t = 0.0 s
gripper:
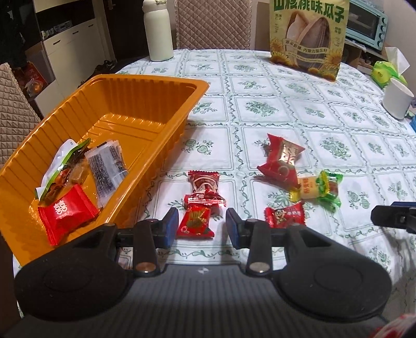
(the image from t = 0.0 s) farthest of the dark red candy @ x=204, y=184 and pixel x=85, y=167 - pixel x=85, y=167
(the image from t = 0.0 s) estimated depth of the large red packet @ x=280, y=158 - 191 mm
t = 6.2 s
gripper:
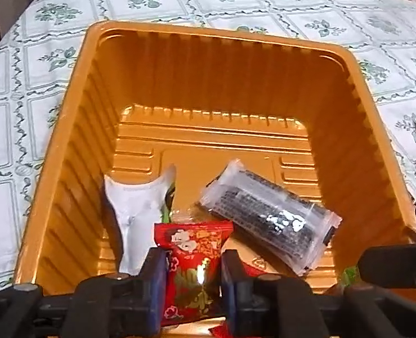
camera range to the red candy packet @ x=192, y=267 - 149 mm
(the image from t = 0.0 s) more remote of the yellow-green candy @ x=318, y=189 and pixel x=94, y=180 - pixel x=94, y=180
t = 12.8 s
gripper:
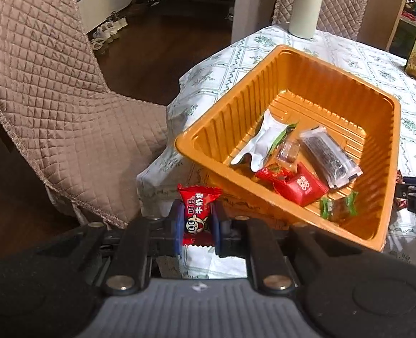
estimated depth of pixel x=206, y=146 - 276 mm
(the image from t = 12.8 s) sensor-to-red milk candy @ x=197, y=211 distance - 142 mm
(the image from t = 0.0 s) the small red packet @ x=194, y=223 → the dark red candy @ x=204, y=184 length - 39 mm
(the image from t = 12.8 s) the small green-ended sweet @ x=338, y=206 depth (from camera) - 266 mm
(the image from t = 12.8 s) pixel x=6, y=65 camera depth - 472 mm
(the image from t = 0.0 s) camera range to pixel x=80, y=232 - 169 mm
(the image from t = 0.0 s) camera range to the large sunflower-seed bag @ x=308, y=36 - 329 mm
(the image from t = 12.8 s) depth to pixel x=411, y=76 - 508 mm
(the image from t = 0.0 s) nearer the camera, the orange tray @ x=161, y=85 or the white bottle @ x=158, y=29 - the orange tray
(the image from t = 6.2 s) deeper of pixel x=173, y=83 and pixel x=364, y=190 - pixel x=173, y=83
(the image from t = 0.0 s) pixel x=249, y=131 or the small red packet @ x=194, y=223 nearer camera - the small red packet @ x=194, y=223
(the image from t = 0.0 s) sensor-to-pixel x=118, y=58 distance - 2608 mm
